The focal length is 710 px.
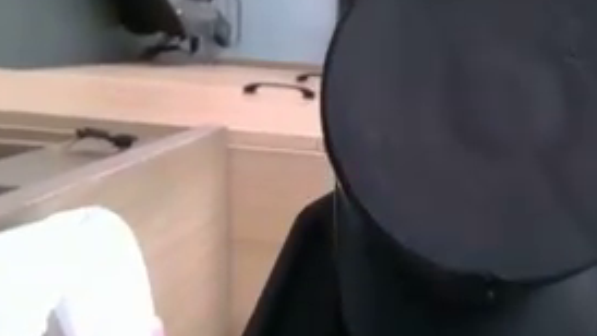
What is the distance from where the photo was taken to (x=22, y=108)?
0.993 metres

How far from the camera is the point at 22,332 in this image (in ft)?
1.179

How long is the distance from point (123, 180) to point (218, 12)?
210.8 centimetres

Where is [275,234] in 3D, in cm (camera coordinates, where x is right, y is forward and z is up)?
(-2.6, 89.5, -8.3)

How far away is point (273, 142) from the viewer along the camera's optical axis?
0.889 metres

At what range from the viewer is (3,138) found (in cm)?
93.2

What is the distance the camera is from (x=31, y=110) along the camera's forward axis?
97.2 cm

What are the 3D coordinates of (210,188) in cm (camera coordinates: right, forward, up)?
(-9.7, 83.3, -2.5)

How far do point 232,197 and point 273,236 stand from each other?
0.070 m

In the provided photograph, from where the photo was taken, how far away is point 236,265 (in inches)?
35.92

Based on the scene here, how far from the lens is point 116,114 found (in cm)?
99.3

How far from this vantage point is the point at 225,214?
35.25 inches

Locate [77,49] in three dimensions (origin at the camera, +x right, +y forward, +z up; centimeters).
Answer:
(-57.0, 201.2, 30.4)

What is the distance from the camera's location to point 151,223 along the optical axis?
670mm
